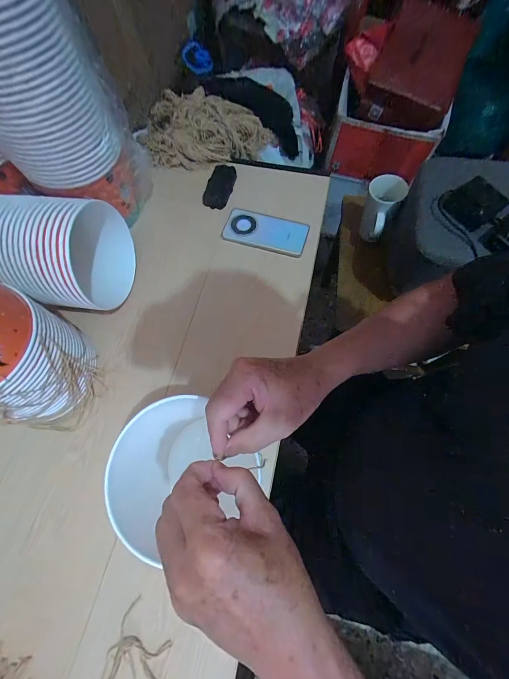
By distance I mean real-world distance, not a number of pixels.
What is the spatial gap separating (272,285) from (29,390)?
40.4cm

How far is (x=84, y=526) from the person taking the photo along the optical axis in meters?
0.413

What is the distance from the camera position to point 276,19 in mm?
893

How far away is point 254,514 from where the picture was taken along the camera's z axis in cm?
19.8

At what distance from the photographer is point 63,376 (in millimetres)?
405

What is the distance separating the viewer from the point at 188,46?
1008 millimetres

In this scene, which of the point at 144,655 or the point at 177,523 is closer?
the point at 177,523

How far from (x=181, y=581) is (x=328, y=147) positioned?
1.240 m

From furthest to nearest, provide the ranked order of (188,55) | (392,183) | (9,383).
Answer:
(188,55) → (392,183) → (9,383)

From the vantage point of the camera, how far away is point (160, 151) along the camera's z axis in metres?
0.630

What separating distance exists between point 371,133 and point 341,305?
700mm

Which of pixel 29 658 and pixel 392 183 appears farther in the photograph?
pixel 392 183

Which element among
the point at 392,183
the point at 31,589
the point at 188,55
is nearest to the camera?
the point at 31,589

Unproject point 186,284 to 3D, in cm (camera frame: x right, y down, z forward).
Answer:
(-13.3, -10.8, 56.0)

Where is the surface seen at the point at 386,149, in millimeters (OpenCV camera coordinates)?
(487, -699, 1055)

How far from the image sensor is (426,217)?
0.569 metres

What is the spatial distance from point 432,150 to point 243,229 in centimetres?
101.0

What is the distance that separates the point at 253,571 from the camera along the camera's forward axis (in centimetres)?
16.5

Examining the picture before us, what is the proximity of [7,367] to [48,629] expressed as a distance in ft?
1.128

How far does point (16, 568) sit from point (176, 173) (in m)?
0.736

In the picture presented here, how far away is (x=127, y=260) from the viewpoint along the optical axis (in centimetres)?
53.5

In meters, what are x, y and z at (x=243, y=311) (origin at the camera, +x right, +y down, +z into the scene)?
(-0.023, -0.056, 0.570)

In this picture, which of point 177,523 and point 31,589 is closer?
point 177,523
